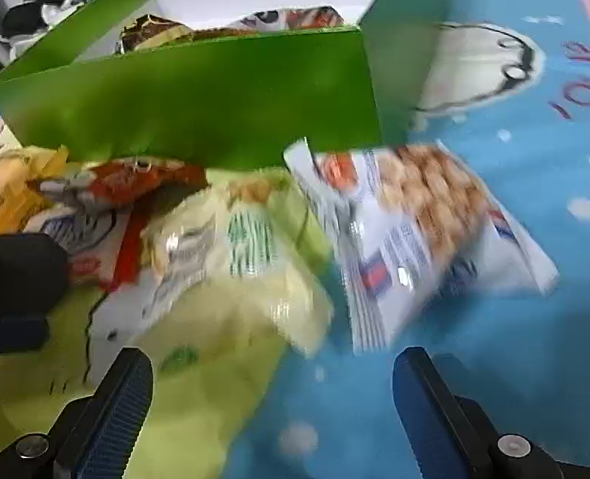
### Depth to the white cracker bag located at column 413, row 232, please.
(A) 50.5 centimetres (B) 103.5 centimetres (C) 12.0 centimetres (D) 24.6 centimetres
(C) 12.0 centimetres

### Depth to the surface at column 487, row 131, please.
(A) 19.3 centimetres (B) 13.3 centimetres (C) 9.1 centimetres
(A) 19.3 centimetres

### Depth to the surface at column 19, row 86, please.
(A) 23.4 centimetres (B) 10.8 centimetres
(A) 23.4 centimetres

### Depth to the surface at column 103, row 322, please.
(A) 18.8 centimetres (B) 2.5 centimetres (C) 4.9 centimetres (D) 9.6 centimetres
(A) 18.8 centimetres

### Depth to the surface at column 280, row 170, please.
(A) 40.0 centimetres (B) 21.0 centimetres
(B) 21.0 centimetres

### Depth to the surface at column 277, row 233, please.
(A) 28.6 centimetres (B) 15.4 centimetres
(B) 15.4 centimetres

